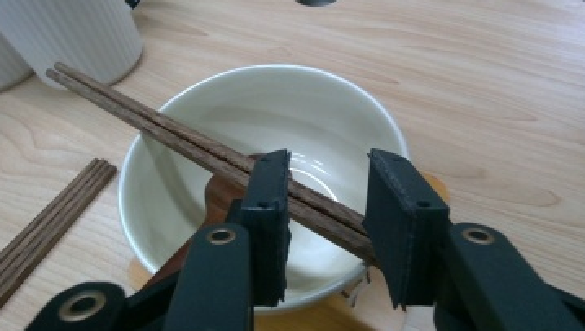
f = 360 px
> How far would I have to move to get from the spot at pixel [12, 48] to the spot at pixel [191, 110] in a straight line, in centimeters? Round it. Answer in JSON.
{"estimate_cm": 20}
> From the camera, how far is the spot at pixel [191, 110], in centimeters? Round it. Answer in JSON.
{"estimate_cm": 18}
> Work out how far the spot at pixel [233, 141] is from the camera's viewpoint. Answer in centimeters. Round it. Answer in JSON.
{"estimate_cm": 20}
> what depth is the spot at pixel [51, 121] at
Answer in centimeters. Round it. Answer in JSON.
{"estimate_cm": 27}
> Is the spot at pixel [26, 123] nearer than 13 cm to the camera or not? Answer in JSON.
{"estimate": false}
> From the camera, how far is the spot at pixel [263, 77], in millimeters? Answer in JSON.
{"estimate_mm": 185}
